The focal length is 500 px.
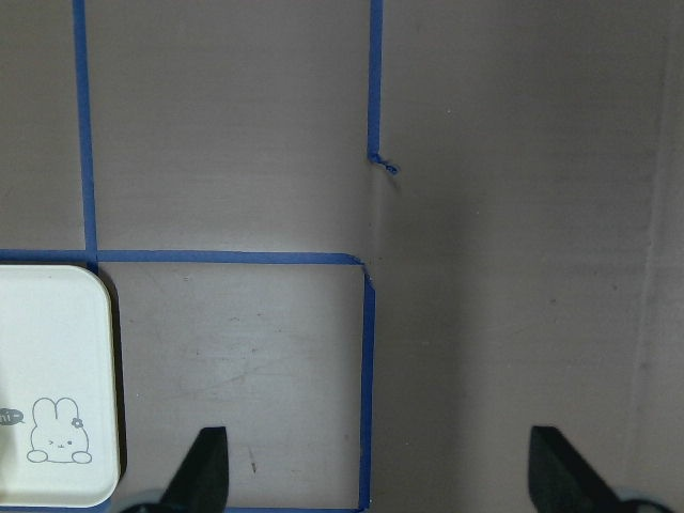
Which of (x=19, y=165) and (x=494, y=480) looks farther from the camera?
(x=494, y=480)

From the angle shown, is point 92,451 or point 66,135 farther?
point 92,451

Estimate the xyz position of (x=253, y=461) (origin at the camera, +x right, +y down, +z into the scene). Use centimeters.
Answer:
(-8.3, 18.5, 45.3)

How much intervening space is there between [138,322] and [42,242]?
0.10 metres

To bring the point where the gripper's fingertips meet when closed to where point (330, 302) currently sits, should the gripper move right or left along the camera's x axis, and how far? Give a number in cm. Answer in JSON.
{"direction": "left", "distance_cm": 2.4}

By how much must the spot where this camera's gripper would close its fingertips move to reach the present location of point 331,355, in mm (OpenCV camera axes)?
(-24, 28, 278)

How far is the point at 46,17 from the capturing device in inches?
15.67

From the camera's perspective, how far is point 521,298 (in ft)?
1.41

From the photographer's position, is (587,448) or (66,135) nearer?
(66,135)

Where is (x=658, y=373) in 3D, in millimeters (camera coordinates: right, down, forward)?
(280, 102, 440)

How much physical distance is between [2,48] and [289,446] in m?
0.41

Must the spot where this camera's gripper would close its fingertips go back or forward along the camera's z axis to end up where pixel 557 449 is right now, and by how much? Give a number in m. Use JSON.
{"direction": "back", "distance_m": 0.030}

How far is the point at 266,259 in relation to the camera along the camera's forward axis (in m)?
0.43

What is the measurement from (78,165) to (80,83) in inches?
2.59

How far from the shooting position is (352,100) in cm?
40.7

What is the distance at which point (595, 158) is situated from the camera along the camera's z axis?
0.41 meters

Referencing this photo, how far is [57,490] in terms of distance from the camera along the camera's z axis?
45.5cm

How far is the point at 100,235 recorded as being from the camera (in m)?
0.42

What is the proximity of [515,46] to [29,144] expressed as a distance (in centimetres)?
40.9

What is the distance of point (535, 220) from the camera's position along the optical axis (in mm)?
421

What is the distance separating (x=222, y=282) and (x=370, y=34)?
0.24 m

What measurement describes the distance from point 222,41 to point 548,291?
0.34 meters

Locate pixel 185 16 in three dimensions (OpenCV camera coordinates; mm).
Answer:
(-128, -195, 398)

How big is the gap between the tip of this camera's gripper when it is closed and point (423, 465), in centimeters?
32.6

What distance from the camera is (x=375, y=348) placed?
43.7cm
